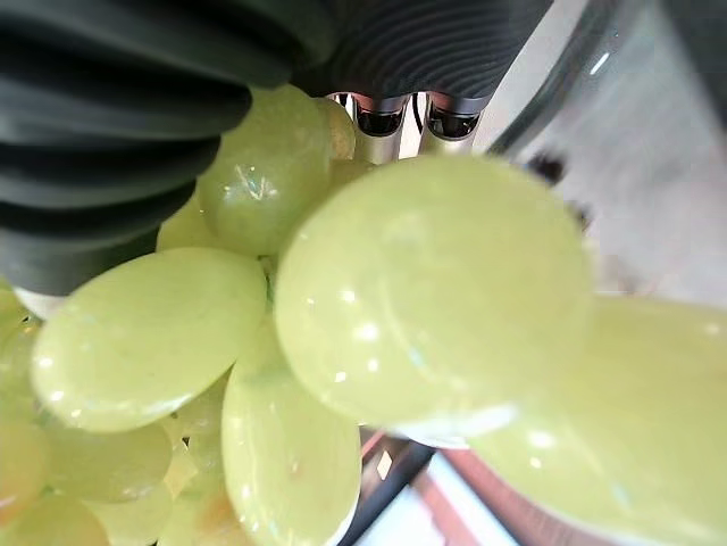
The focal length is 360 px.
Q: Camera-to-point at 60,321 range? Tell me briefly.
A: That's 6.1 cm.
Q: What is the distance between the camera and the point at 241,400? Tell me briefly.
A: 7.4 cm, roughly.
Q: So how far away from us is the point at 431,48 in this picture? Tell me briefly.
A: It's 7.6 cm away.
